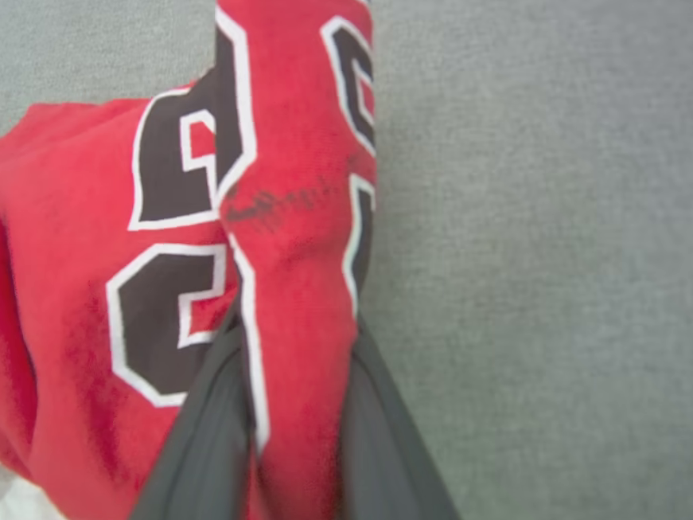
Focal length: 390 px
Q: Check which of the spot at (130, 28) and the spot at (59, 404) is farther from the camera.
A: spot at (130, 28)
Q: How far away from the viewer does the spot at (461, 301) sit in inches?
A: 5.8
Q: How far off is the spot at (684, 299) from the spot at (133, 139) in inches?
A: 7.4
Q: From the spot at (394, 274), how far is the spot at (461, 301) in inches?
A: 1.0
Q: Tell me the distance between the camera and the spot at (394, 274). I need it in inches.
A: 5.9
